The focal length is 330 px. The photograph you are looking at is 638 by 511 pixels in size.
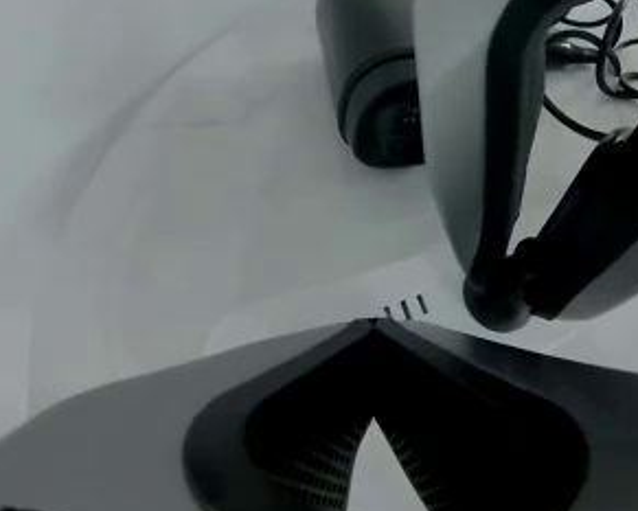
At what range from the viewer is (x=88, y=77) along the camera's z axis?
201mm

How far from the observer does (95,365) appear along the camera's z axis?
0.547ft

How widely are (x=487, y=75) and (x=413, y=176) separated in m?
0.098

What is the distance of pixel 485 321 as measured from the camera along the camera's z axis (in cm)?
11.8

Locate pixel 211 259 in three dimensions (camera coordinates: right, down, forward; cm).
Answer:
(-5.5, 0.3, 17.4)

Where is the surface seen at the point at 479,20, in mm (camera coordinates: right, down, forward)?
(42, -60, 65)

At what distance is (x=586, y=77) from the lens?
0.571 ft

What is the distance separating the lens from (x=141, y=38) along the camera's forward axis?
203 mm

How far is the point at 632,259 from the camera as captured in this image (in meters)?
0.084

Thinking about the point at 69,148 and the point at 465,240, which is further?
the point at 69,148

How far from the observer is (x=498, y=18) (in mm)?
61

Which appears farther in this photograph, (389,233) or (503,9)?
(389,233)

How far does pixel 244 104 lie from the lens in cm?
20.4

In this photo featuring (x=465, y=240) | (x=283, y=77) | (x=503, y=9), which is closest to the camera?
(x=503, y=9)

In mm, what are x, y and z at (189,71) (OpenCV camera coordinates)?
(-105, -135, 223)

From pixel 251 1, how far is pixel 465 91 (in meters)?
0.248

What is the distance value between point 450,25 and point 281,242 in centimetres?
12.7

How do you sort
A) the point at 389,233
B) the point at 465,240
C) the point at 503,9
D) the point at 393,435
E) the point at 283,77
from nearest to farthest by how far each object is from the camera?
the point at 503,9 < the point at 393,435 < the point at 465,240 < the point at 389,233 < the point at 283,77

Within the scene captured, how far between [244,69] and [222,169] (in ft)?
0.287

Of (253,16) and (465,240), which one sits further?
(253,16)

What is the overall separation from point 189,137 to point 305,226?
0.338ft

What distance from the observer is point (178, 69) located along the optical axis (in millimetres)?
227

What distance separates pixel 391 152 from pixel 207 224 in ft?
0.348
